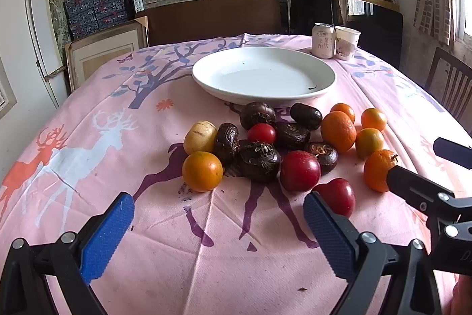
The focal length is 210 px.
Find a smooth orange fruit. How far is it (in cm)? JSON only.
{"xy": [201, 168], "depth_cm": 18.0}
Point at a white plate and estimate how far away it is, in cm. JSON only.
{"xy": [277, 76], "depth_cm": 36.8}
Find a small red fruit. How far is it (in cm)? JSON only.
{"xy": [300, 166], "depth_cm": 16.4}
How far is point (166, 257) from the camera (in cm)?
14.2
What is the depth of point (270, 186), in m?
0.191
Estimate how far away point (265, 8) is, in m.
1.051
